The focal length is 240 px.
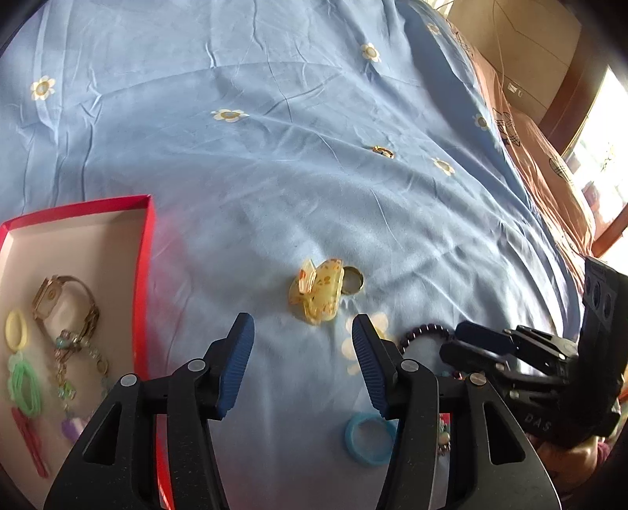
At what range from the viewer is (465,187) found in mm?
311

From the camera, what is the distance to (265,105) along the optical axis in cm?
29.2

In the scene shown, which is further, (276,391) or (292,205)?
(292,205)

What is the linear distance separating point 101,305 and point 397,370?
0.19 metres

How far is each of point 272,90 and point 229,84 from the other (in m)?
0.07

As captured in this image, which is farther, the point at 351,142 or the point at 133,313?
the point at 351,142

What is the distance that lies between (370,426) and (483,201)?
1.203ft

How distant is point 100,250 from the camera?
149mm

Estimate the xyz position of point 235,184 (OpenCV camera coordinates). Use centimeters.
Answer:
(-5.9, -6.4, 20.1)

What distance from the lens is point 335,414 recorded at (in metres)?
0.13

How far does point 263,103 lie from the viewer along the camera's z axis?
29.2cm

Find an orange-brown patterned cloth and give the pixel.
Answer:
(550, 165)

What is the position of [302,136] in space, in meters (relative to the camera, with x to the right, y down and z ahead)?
(0.000, -0.143, 0.260)

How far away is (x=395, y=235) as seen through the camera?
0.22 meters

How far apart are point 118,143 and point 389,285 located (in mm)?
338

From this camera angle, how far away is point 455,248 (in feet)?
0.75

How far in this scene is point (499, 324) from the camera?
177 millimetres

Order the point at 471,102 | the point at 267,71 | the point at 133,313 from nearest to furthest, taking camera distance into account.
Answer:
the point at 133,313, the point at 267,71, the point at 471,102
